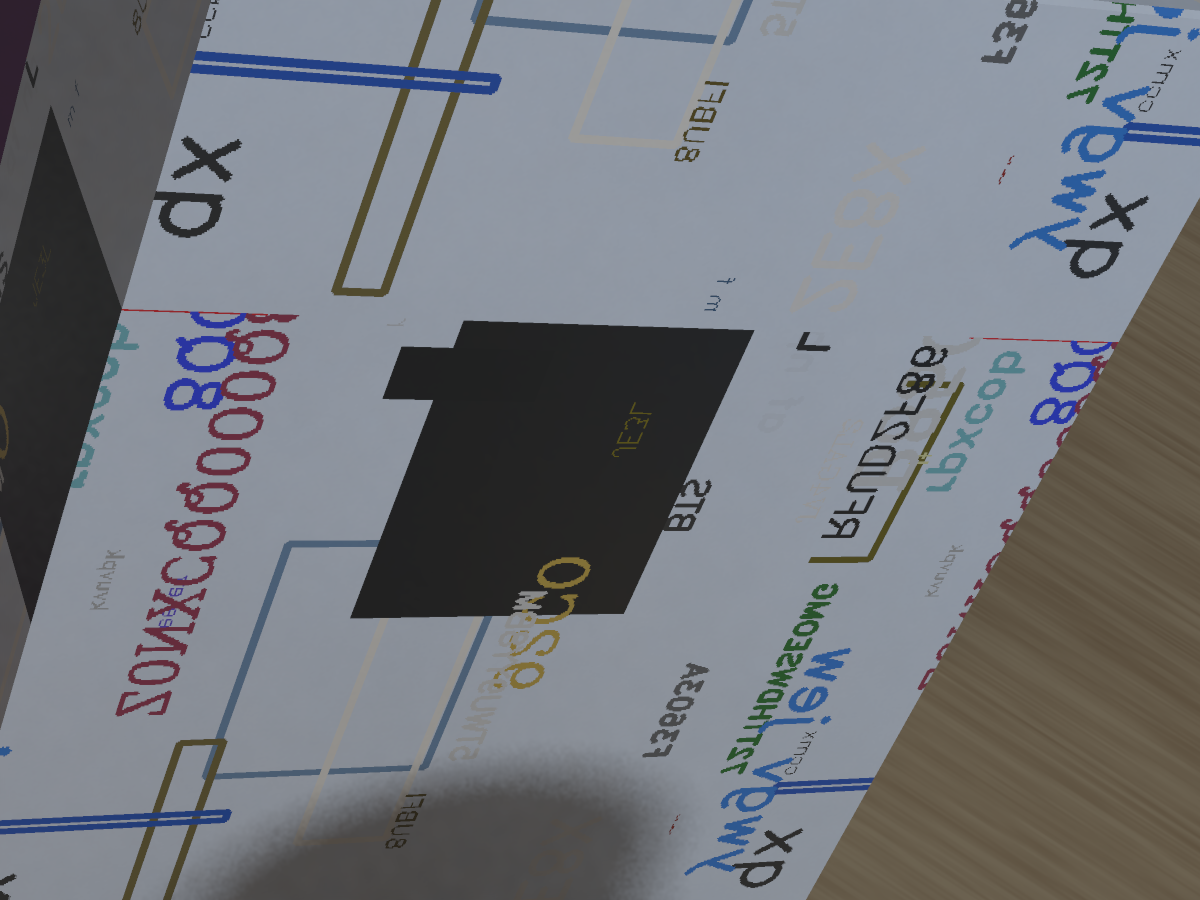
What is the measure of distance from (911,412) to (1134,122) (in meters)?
0.05

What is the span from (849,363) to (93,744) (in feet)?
0.39

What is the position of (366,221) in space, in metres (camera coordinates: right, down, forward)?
(-0.029, -0.028, 0.358)

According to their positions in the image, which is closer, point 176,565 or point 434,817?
point 176,565

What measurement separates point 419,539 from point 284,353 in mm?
44

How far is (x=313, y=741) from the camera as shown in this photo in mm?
424

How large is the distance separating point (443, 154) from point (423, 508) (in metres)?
0.06

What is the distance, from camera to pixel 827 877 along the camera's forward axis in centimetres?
55.9

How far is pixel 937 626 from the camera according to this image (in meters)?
0.46

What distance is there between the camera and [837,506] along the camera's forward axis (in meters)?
0.43

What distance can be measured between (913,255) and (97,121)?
11.0cm

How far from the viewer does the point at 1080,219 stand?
0.40 metres

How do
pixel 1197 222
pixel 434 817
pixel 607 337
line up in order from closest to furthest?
pixel 607 337 < pixel 434 817 < pixel 1197 222

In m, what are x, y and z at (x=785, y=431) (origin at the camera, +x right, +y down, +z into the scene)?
(0.026, -0.003, 0.412)

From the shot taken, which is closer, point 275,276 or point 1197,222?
point 275,276

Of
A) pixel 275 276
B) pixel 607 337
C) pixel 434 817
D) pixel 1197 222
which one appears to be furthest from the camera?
pixel 1197 222

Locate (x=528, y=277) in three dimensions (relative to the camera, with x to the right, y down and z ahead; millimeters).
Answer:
(-9, -22, 374)

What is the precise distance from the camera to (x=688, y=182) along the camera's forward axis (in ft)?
1.22

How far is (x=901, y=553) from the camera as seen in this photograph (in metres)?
0.44

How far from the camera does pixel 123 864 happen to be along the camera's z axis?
42.9 cm

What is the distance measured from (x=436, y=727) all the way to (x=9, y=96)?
0.28 metres

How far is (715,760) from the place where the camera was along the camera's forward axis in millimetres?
461
